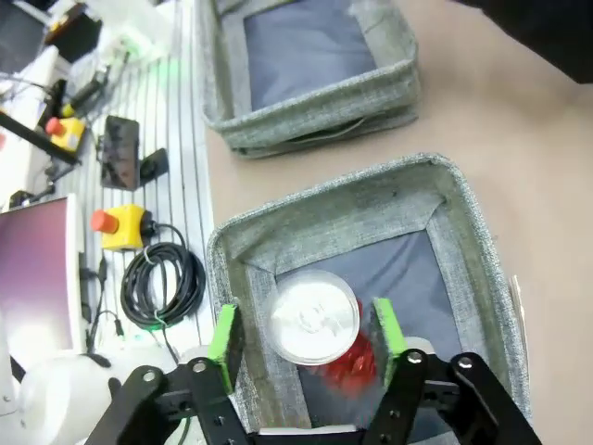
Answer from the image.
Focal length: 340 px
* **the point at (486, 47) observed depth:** 34.7 centimetres
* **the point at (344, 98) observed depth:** 29.3 centimetres
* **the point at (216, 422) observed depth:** 8.1 centimetres
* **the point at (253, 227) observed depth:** 29.5 centimetres
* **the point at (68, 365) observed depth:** 31.7 centimetres
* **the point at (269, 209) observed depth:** 27.7 centimetres
